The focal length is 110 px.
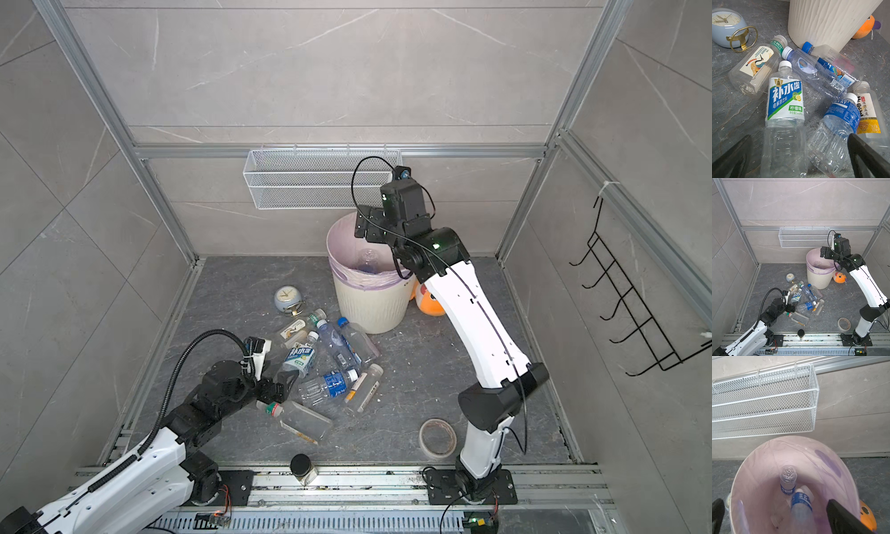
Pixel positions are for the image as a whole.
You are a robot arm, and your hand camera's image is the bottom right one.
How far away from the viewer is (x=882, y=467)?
58.1 centimetres

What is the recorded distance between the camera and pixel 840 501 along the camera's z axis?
0.889ft

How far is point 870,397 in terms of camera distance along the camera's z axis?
1.330ft

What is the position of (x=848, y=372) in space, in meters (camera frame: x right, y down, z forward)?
(0.127, -0.192, 0.336)

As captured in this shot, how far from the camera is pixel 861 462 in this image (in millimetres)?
597

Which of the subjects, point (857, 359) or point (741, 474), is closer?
point (741, 474)

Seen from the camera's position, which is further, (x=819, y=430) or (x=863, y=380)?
(x=819, y=430)

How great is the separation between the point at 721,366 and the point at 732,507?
1.190 feet

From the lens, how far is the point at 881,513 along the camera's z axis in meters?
0.476

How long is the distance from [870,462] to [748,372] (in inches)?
24.86

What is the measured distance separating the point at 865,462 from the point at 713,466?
2.827 feet

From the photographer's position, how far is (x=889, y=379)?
36.6 centimetres

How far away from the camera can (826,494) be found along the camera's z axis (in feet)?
1.135

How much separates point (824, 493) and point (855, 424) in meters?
0.290

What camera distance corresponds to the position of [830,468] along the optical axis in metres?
0.297

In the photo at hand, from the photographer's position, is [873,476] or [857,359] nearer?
[857,359]

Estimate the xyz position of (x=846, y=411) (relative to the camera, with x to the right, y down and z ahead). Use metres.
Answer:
(0.159, -0.115, 0.438)
